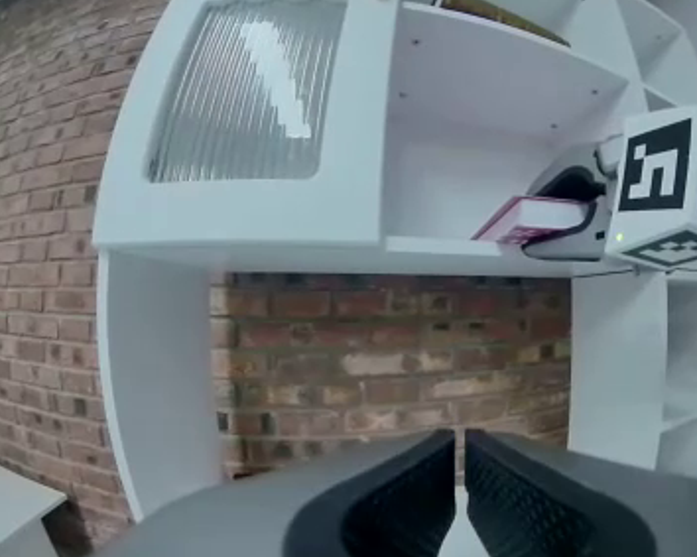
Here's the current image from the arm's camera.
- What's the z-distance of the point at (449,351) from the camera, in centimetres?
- around 56.7 centimetres
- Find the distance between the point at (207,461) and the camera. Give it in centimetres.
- around 45.4 centimetres
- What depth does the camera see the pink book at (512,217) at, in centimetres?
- around 22.8 centimetres
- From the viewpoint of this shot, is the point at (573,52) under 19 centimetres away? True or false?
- false
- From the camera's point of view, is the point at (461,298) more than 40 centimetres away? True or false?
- true
